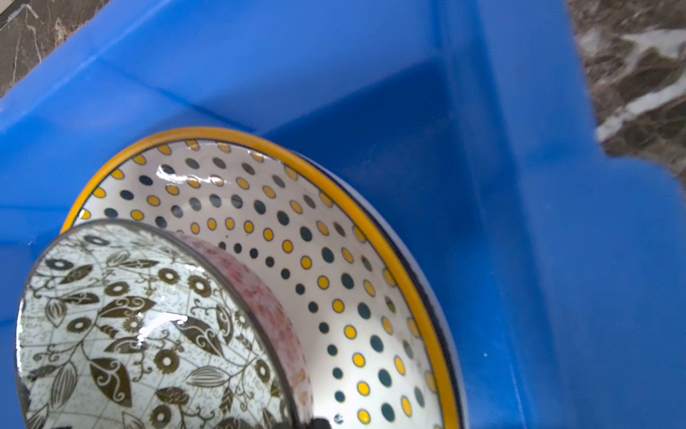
I need to know: is the black-white floral bowl at 140,365 over 0.06 m from the camera?
Yes
So how far away from us is the point at 402,29 in this picture? [m] Number only.
0.131
For this image, determine the depth of the point at 158,173. [m] Number only.
0.144
